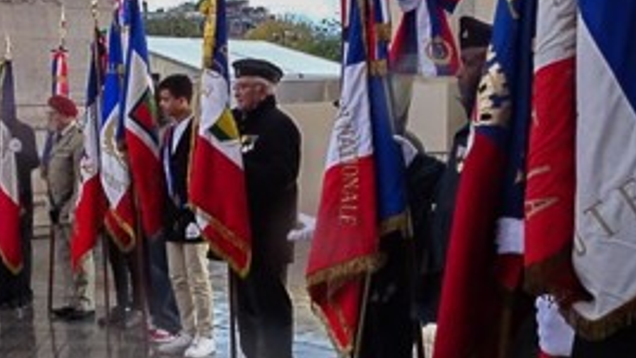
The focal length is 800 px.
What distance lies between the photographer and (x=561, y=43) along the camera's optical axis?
2.03m

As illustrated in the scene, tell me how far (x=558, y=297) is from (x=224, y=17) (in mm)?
3826

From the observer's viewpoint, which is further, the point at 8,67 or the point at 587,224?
the point at 8,67

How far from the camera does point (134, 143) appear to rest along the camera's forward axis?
6.07 metres

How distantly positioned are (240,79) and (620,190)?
380 cm

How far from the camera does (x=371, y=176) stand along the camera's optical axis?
3.89 m

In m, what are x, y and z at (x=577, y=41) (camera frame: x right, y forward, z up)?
(0.58, 1.96, 0.32)

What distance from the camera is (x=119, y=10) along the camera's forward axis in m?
6.36

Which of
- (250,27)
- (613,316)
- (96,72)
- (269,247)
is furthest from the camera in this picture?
(250,27)

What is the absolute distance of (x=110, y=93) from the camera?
647 cm

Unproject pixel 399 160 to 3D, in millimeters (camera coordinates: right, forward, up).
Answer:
(371, 3914, 92)

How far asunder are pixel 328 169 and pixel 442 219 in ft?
2.37

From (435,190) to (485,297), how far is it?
5.28ft

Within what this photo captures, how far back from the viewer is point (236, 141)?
4.99 meters

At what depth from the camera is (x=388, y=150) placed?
3.91 meters

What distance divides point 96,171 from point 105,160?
0.85 ft

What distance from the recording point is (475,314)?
2467mm

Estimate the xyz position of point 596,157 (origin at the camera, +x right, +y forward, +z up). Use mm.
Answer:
(584, 1845, 48)

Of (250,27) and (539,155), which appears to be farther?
(250,27)

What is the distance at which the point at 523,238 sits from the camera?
217 centimetres

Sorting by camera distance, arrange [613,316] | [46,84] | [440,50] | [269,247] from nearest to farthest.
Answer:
[613,316]
[440,50]
[269,247]
[46,84]

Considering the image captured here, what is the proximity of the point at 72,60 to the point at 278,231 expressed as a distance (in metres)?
8.75

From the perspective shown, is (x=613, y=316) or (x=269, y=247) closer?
(x=613, y=316)
